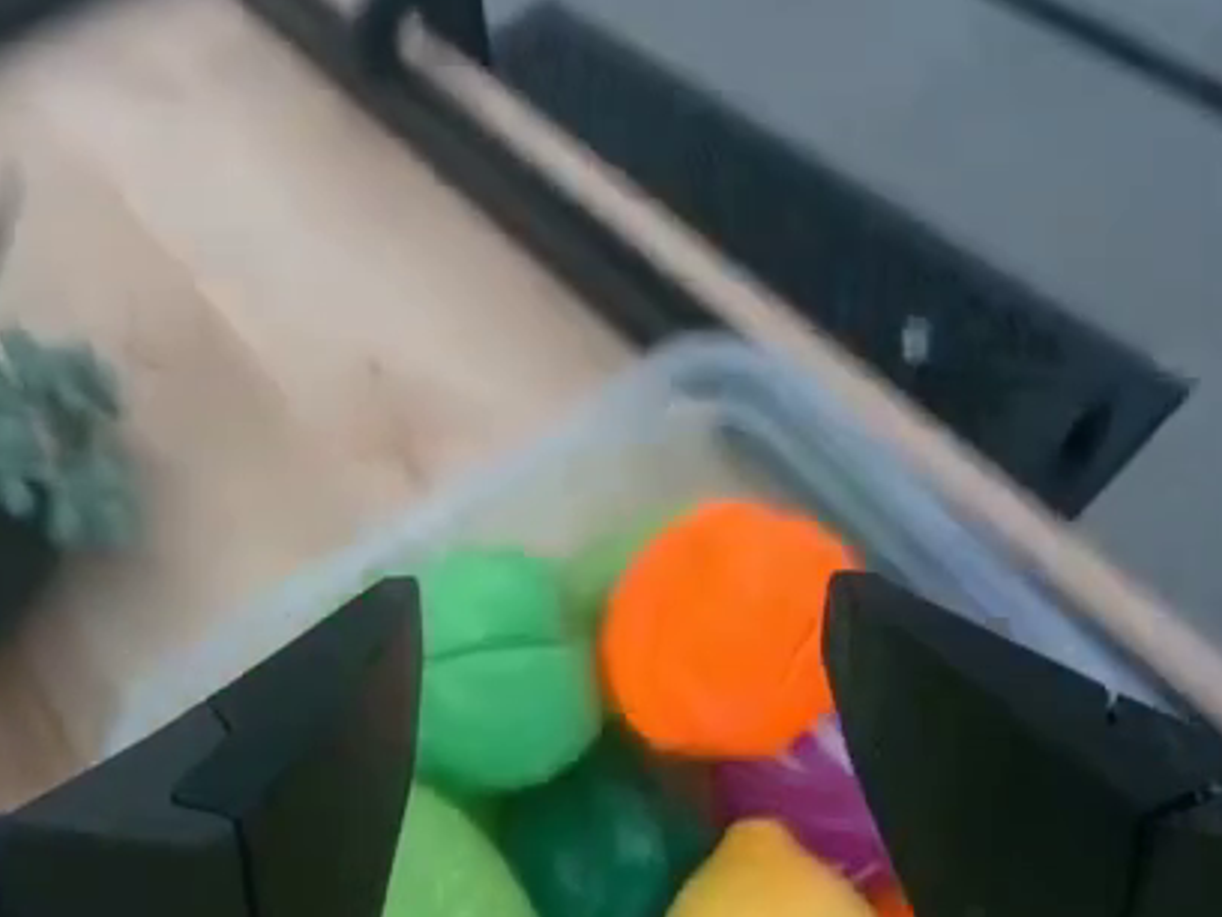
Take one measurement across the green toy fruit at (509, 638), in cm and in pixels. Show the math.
Actual size ≈ 4.6 cm
Endpoints: (509, 549), (509, 789)
Apparent size = 789 - 549 = 240 px
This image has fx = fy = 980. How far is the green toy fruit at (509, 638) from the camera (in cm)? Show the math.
Depth = focal length × actual size / apparent size = 980 × 4.6 / 240 = 18.8 cm
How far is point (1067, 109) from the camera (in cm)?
153.7
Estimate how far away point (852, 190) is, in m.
0.70
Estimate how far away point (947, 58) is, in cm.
161.8
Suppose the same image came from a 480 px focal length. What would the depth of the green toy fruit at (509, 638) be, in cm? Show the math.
Depth = focal length × actual size / apparent size = 480 × 4.6 / 240 = 9.2 cm
